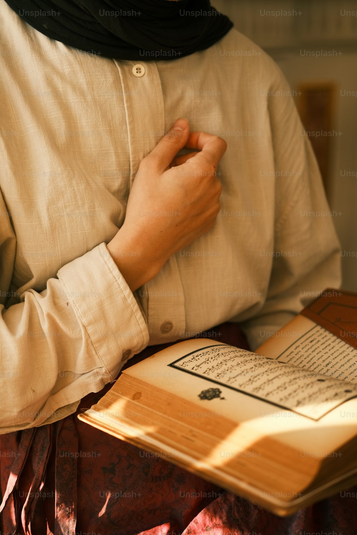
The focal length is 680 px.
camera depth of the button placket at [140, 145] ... 85.4 centimeters
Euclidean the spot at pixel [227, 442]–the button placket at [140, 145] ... 38.9 centimeters
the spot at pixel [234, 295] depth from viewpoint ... 92.0 centimeters
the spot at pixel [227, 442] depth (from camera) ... 65.5 centimeters
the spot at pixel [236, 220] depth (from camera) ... 94.1 centimeters
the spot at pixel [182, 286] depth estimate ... 88.3 centimeters
